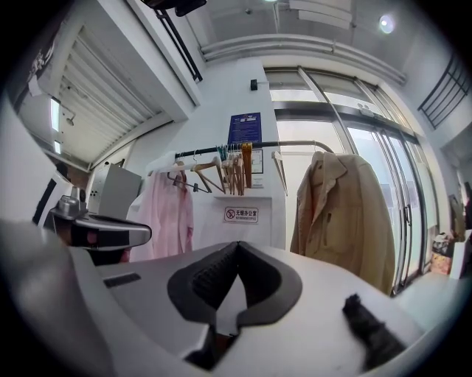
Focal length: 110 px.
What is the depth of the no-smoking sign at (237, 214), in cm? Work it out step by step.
True size ≈ 25.5 cm
Edges: (223, 214), (258, 215)
Size in pixels = √((258 − 223)² + (215 − 214)²) = 35 px
Depth = focal length × true size ÷ size in pixels = 110 × 25.5 ÷ 35 = 80.1 cm
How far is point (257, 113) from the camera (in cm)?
102.9
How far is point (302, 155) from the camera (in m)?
1.08
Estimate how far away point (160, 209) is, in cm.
38.0
